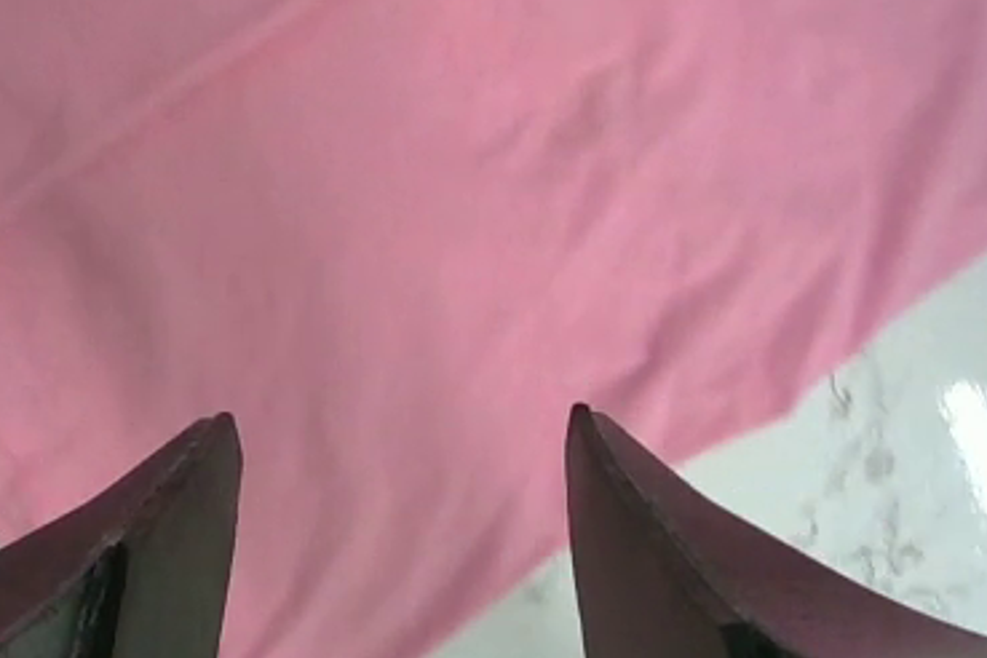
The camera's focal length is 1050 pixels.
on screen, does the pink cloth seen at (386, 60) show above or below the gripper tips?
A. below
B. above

B. above

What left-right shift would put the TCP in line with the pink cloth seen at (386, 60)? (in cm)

Left: 0.3 cm.

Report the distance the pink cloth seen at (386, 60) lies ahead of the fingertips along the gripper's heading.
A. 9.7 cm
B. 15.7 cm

B. 15.7 cm

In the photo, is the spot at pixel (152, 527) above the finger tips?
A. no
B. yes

A. no

